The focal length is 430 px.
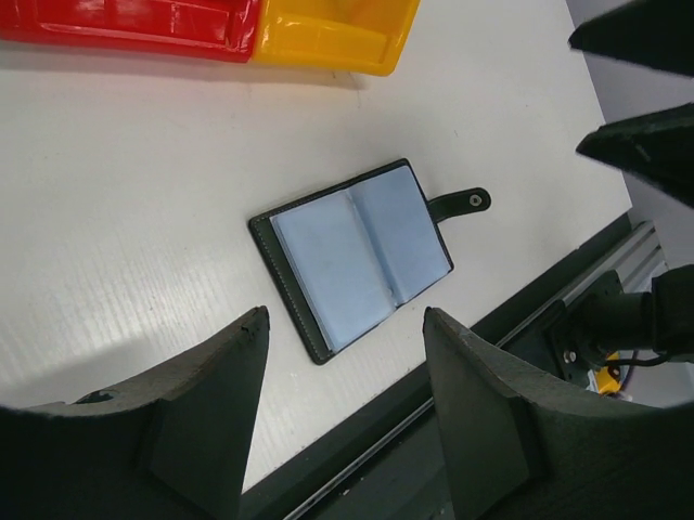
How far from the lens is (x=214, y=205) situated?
0.247 m

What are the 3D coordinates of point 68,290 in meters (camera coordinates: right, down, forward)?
(-0.131, 0.011, 0.197)

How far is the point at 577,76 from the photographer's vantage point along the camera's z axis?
59.6 cm

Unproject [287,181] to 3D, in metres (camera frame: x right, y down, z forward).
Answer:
(-0.040, -0.056, 0.280)

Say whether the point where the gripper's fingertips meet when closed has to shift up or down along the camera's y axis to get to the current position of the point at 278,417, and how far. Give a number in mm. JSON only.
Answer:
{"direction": "down", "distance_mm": 72}

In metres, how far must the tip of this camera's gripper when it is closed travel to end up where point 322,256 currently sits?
0.131

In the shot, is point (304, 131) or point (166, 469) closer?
point (166, 469)

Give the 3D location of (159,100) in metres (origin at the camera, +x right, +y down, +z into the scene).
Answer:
(-0.106, -0.094, 0.237)

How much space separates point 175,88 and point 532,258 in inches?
14.67

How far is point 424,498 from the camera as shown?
30.4cm

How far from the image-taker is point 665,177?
188 mm

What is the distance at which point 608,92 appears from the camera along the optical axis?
0.649m

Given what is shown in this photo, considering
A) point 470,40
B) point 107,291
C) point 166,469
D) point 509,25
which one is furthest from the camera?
point 509,25

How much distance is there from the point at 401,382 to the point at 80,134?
0.828 feet

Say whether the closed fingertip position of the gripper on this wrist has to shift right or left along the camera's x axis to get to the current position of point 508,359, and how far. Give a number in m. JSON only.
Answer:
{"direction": "right", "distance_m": 0.038}

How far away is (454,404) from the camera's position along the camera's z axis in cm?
10.6

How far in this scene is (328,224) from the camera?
0.934ft

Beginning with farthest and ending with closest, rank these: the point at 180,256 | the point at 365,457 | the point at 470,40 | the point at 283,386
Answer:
the point at 470,40, the point at 365,457, the point at 283,386, the point at 180,256

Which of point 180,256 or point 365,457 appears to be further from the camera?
point 365,457

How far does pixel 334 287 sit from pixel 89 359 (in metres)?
0.142

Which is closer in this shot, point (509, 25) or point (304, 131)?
point (304, 131)

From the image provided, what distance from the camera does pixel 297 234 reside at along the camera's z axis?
270 mm

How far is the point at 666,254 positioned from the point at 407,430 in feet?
2.003

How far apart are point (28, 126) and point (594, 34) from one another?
0.287m

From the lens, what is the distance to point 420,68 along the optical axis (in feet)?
1.262

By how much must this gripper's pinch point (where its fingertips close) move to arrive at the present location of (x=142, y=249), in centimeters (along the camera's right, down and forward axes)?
(-10.6, -2.6, 7.0)

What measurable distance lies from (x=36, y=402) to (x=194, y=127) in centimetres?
16.1
